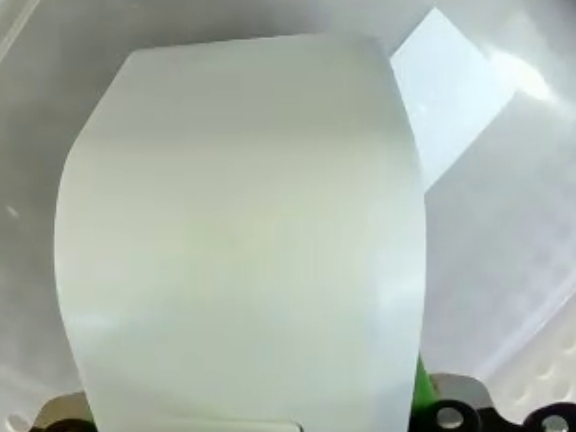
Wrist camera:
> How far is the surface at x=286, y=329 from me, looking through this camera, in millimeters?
About 81mm
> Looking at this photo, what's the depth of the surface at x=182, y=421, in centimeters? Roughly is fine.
About 9cm
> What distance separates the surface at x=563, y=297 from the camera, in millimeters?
About 221mm
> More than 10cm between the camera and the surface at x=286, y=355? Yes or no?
No
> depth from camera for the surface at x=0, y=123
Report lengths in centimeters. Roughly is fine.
About 15cm
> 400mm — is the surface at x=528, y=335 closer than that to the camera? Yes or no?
Yes
